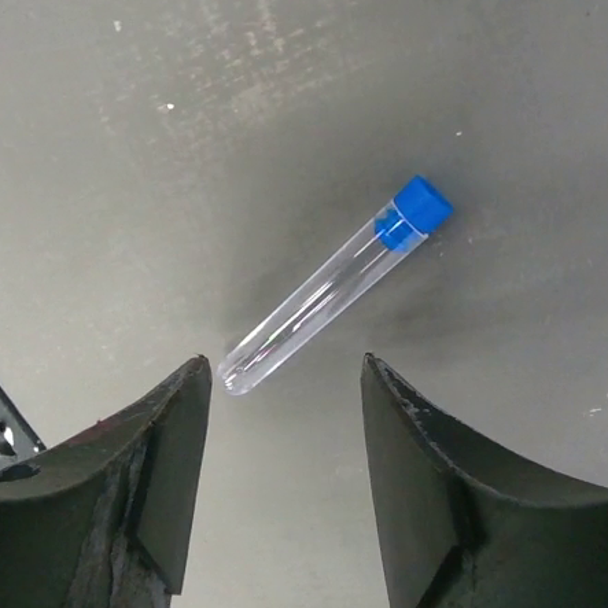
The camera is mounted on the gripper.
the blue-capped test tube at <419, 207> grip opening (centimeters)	1.3
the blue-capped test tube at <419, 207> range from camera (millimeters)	129
